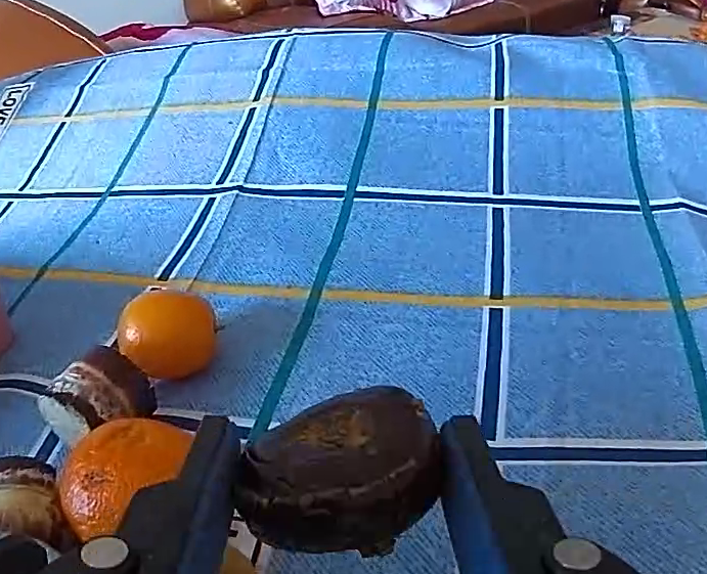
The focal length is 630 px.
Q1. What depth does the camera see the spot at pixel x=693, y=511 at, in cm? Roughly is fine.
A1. ~16 centimeters

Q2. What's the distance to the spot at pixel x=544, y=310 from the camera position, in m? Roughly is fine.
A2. ~0.25 meters

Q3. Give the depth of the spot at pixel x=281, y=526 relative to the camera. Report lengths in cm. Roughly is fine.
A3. ~10 centimeters

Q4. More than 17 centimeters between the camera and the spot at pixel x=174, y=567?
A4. nope

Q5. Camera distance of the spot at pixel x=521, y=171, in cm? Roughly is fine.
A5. ~33 centimeters

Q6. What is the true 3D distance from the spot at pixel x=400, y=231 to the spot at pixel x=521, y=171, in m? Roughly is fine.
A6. ~0.08 meters

